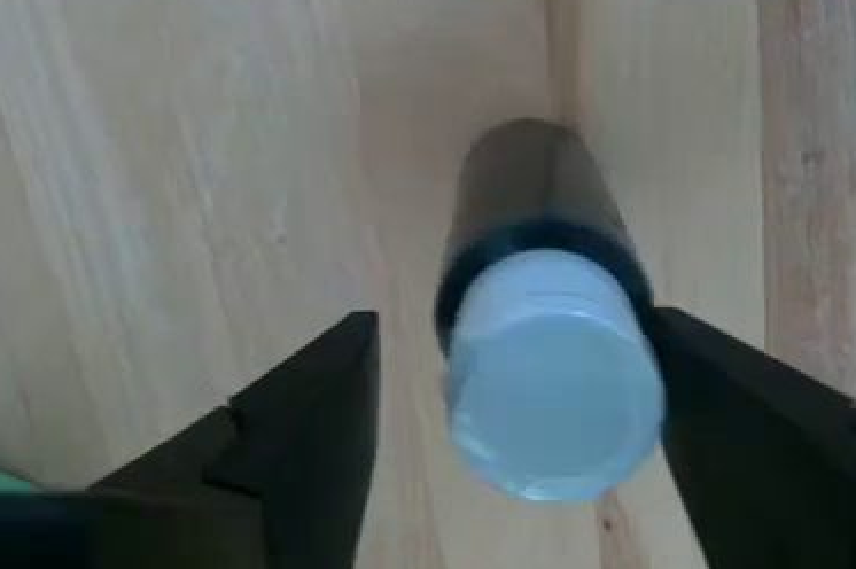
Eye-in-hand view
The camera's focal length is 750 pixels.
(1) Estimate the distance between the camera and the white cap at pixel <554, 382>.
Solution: About 8.6 cm.
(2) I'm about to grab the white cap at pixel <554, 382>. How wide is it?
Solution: About 2.4 cm.
